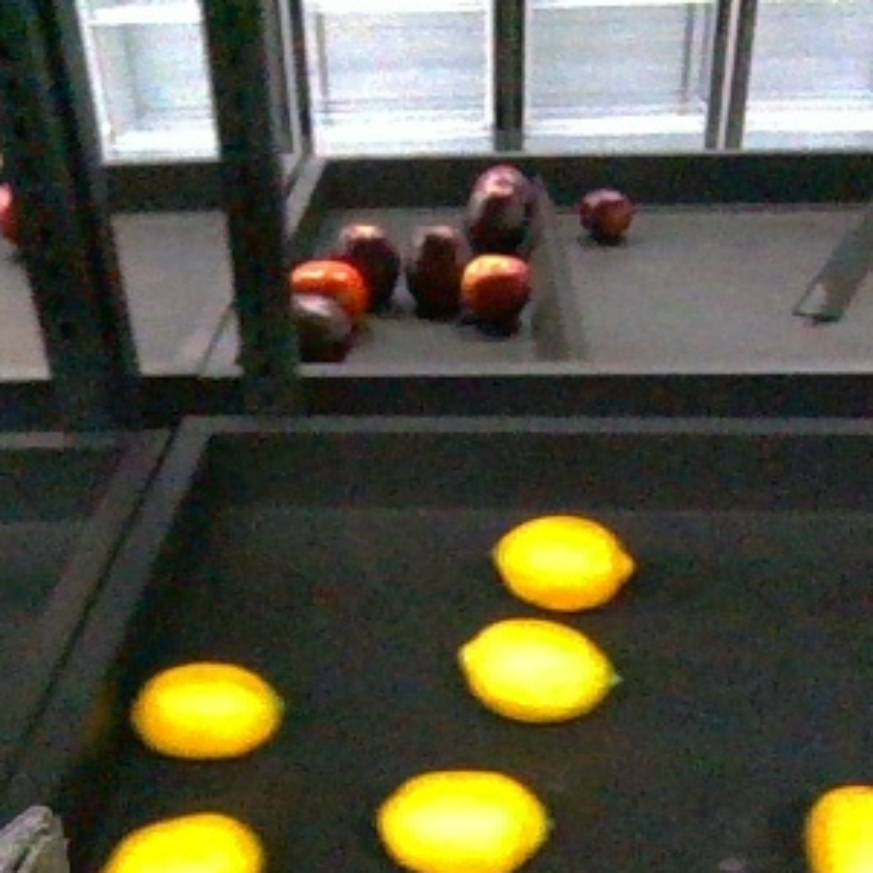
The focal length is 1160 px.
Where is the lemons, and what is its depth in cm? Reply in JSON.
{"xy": [468, 822], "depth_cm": 61.0}
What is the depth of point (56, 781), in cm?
61.7
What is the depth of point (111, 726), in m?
0.69
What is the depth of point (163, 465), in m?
0.88
